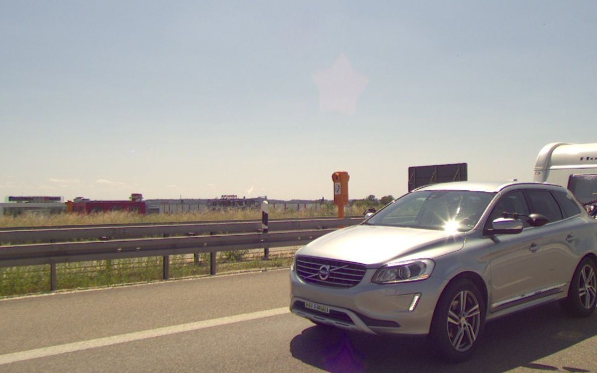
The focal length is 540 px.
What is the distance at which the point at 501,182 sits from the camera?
6328mm

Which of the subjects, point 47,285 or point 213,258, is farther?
point 213,258

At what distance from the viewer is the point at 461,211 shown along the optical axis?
704 cm

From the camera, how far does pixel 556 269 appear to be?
19.8 feet

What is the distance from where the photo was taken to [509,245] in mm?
5273

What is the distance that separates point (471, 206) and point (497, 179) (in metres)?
0.49

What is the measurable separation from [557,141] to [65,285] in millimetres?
9392

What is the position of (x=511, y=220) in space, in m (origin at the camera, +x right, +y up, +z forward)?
(2.19, -0.34, 5.48)

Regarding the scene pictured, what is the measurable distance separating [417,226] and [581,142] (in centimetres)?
688

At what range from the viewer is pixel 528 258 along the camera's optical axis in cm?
555

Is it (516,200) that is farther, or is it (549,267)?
(516,200)

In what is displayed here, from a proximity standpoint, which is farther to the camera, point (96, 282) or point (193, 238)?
point (193, 238)

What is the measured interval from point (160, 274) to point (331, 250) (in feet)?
18.2

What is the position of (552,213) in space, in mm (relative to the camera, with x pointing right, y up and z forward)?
(2564, -260, 5401)

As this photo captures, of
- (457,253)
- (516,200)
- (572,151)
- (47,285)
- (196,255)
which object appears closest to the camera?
(457,253)

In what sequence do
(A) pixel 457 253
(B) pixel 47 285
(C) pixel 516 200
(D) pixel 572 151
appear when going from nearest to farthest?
(A) pixel 457 253, (C) pixel 516 200, (B) pixel 47 285, (D) pixel 572 151

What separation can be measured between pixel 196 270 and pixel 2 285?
12.2 feet

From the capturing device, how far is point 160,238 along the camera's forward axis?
956 centimetres

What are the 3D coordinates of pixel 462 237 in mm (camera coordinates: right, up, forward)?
(1570, -469, 5138)

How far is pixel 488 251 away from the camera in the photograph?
507 centimetres

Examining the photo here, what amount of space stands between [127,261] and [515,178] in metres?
6.97

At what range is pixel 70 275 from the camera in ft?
31.0

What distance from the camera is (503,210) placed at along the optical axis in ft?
18.1
